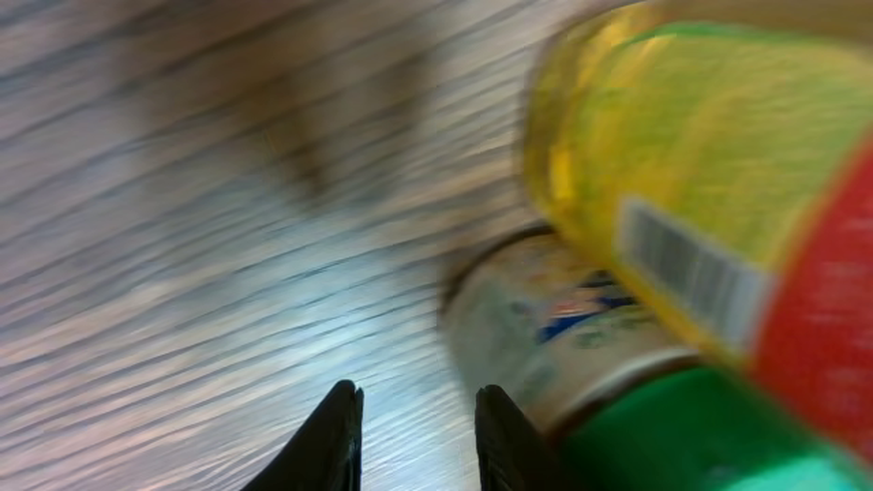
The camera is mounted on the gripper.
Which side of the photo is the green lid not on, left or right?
left
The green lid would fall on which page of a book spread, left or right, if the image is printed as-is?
right
